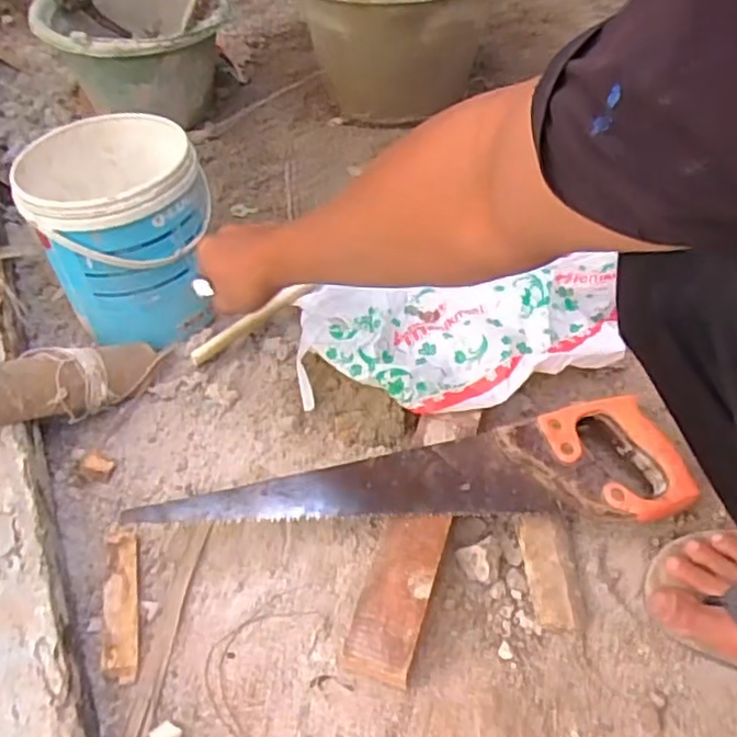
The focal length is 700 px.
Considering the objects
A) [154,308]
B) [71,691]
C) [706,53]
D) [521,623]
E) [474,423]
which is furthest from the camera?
[154,308]

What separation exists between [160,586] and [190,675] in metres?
0.081

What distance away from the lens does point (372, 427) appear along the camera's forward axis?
2.128 ft

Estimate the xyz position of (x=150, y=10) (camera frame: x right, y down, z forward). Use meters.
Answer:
(-0.305, -0.502, 0.975)

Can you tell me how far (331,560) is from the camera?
58.6 cm

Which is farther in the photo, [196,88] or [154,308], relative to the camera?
[196,88]

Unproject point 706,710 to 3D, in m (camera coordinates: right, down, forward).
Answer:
(0.248, 0.250, 0.522)

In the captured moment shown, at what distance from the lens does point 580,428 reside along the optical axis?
64.0 cm

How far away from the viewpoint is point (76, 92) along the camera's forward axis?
1.035 m

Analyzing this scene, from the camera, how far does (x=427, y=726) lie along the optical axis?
499mm

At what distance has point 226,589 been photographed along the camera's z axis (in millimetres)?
580

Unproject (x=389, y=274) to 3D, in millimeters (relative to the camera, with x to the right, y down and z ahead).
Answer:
(13, -58, 434)

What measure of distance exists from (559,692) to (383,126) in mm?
712

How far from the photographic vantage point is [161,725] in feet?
1.648

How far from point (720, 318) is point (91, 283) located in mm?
593

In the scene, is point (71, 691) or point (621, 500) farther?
point (621, 500)

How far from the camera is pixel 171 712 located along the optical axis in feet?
1.707

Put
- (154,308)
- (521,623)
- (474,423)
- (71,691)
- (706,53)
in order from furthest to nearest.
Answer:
(154,308), (474,423), (521,623), (71,691), (706,53)

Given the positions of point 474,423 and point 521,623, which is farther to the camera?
point 474,423

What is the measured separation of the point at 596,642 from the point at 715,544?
12.5 centimetres

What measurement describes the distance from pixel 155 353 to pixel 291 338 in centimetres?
14.3

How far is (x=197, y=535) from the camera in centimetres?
60.6

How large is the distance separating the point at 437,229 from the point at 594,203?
0.114m
